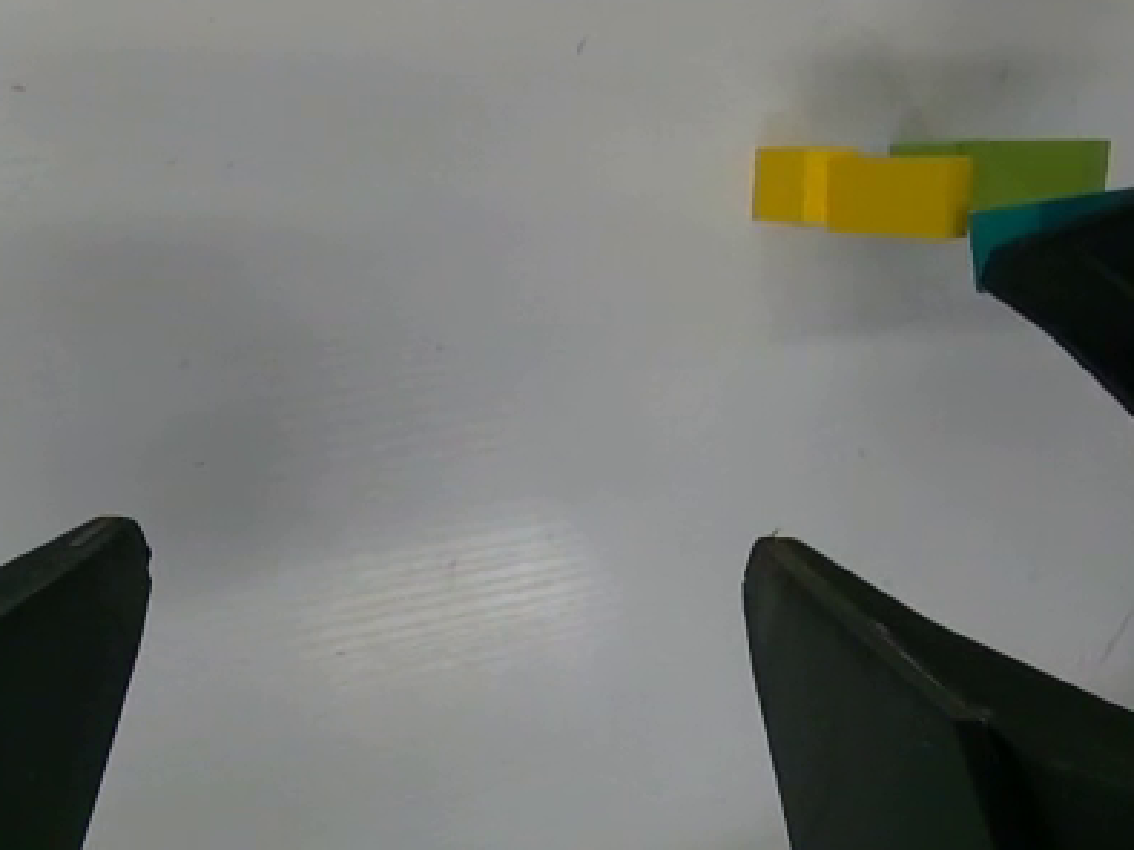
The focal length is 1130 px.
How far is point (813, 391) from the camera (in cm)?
43.2
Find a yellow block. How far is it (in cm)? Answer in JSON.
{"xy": [839, 188], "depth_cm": 37.6}
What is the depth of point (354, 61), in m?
0.318
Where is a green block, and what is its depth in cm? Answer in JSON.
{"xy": [1017, 170], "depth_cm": 39.1}
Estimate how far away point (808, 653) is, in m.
0.120
